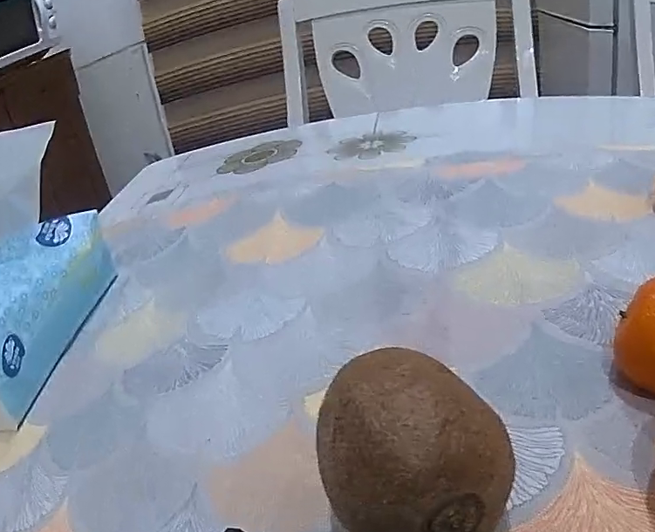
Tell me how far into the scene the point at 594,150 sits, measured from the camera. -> I'd say 14.0 in.
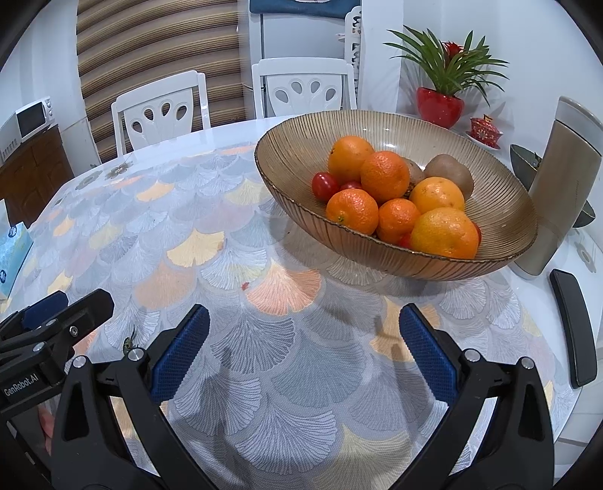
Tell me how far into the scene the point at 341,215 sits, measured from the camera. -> I'd say 6.7 in.
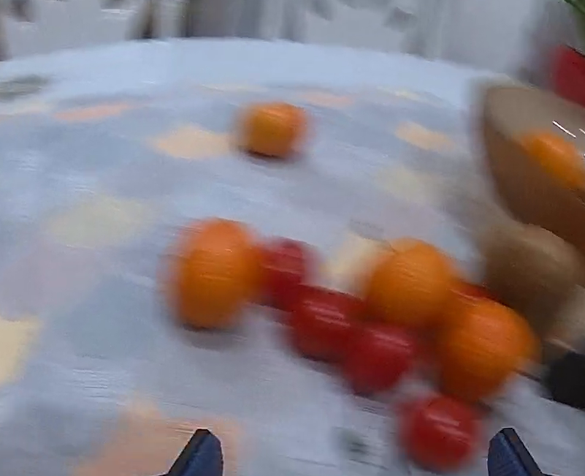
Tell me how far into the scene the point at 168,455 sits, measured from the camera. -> I'd say 5.3 in.
